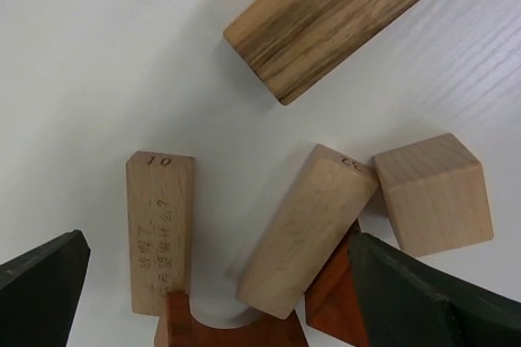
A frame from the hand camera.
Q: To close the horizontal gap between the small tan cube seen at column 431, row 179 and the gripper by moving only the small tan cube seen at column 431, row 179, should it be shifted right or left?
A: Left.
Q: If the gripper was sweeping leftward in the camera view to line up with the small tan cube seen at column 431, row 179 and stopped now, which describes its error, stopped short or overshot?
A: Overshot.
